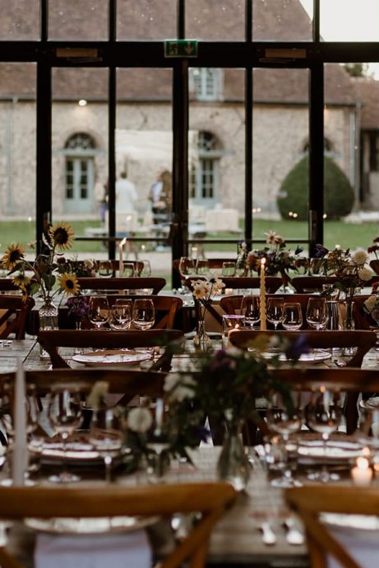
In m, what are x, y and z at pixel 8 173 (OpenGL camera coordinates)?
(-1.61, 0.99, -10.70)

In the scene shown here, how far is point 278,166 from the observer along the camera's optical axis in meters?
10.7

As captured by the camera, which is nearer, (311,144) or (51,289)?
(51,289)

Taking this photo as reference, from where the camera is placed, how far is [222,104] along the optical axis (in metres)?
10.6

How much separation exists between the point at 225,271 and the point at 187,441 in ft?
16.4

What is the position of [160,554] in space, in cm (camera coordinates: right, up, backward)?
(-6, -56, -253)

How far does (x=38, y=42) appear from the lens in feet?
34.5

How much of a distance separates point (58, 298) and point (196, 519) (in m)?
5.62

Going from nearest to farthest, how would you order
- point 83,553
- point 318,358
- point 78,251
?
1. point 83,553
2. point 318,358
3. point 78,251

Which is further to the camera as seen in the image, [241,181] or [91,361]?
[241,181]

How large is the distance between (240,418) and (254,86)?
7867mm

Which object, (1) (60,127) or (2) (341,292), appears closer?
(2) (341,292)

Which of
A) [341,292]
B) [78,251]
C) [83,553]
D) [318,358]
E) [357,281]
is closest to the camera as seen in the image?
[83,553]

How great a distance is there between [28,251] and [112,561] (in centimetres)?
778

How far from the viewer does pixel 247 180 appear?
35.1ft

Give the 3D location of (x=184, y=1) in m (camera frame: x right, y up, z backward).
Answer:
(-0.05, 2.52, -10.62)

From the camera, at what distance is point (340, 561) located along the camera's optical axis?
2370mm

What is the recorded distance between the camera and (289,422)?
3.20 meters

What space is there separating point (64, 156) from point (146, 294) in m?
3.23

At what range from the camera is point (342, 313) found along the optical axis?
6482 mm

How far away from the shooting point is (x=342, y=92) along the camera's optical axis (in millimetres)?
10709

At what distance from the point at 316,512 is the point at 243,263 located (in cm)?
624

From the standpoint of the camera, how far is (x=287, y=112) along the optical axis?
35.1 ft
